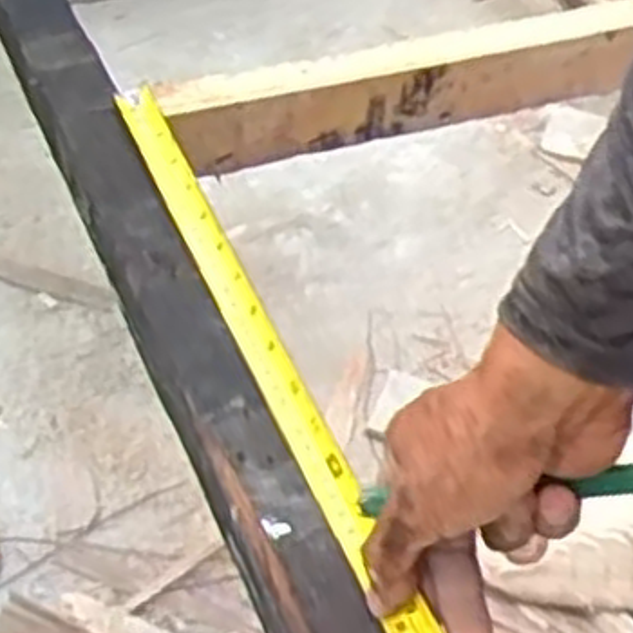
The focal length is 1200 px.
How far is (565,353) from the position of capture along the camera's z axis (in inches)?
16.83

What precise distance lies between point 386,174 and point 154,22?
1.131ft

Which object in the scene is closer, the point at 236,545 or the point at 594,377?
the point at 594,377

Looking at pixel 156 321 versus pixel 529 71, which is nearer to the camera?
pixel 156 321

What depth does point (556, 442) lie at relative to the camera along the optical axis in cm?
44.6

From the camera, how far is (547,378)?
0.43m

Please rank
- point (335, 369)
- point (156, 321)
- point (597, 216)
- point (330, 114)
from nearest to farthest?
point (597, 216), point (156, 321), point (330, 114), point (335, 369)

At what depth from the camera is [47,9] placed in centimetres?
82.7

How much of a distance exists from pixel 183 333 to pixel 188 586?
26.2cm

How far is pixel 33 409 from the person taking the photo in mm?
923

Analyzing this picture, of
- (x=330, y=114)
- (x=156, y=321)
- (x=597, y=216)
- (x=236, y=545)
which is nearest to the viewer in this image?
(x=597, y=216)

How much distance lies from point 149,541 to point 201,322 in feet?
0.91

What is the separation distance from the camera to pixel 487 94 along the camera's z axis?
0.85 metres

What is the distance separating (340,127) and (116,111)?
0.532 feet

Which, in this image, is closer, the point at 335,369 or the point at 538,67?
the point at 538,67

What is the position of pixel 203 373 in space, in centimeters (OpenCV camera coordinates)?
(-5.7, 2.9, 60.6)

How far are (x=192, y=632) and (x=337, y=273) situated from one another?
1.191ft

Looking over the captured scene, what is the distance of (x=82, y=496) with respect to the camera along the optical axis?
874 mm

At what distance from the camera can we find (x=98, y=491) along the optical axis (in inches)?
34.46

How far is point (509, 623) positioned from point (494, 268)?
32.7 cm

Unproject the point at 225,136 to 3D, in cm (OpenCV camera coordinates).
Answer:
(-6.1, -11.9, 78.7)

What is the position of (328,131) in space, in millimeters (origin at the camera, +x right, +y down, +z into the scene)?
(8, -128, 821)
